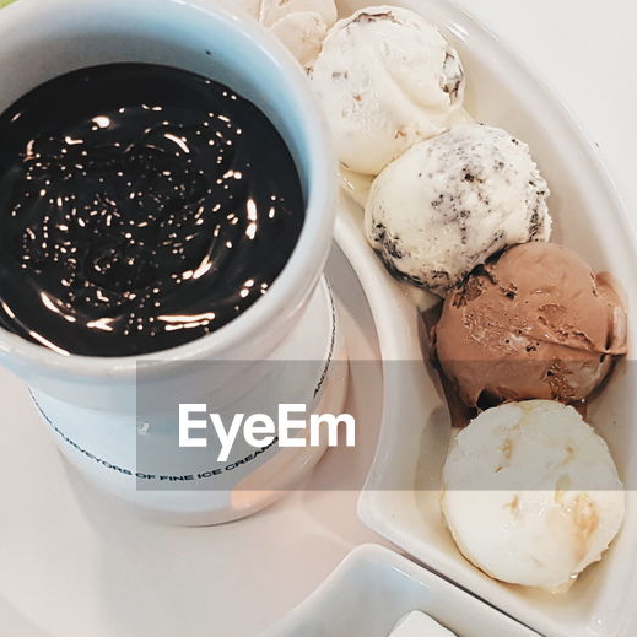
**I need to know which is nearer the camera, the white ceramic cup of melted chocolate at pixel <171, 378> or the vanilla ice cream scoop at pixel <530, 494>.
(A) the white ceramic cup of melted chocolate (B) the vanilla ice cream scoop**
A

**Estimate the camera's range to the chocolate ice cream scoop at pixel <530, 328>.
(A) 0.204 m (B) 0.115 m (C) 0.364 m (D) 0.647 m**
C

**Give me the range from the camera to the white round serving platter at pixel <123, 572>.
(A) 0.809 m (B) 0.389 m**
B

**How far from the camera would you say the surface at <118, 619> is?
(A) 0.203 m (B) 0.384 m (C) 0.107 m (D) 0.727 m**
B

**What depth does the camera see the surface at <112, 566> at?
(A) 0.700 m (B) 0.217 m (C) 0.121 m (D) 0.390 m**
D

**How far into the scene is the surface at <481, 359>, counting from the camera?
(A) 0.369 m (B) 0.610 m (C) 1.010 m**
A

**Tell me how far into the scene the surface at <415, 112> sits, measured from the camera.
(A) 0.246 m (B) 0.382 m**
B

